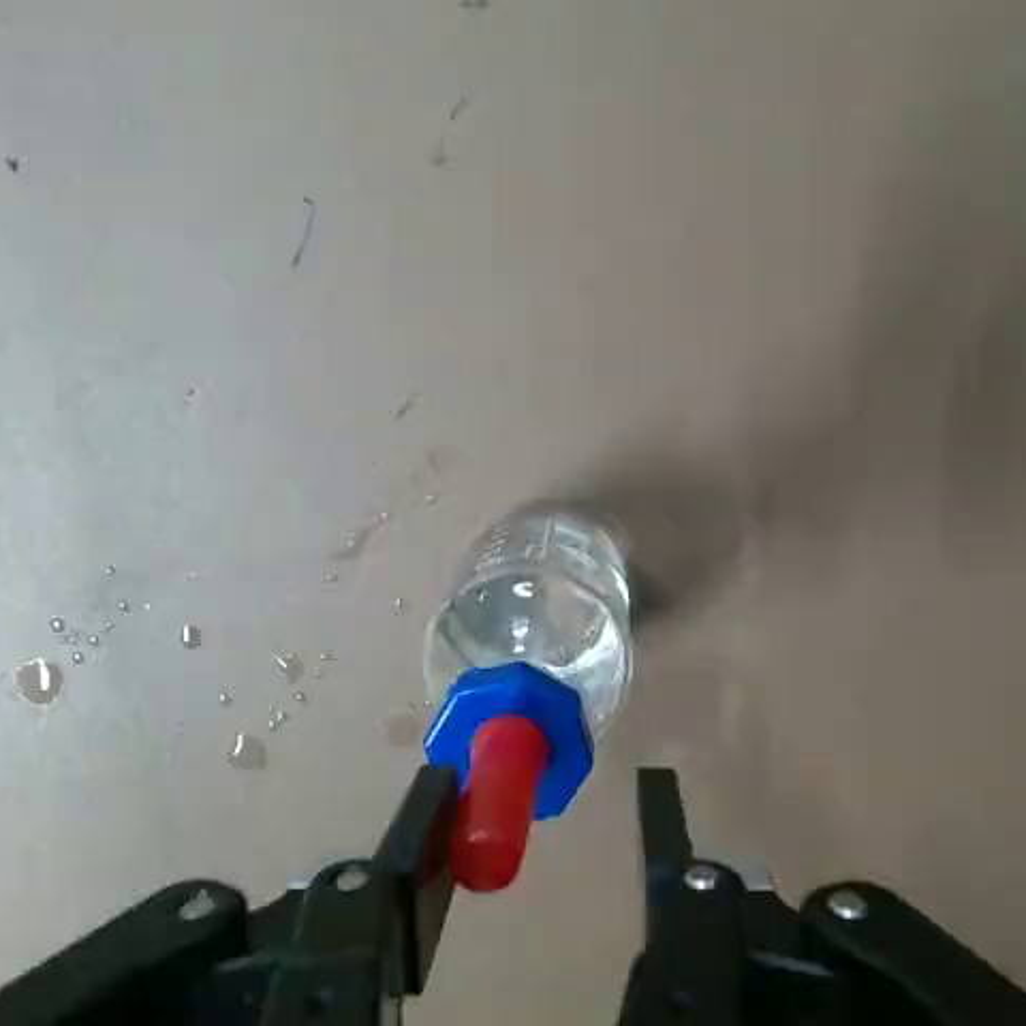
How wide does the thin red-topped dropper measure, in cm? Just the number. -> 1.3
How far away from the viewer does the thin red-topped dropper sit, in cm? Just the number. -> 15.8
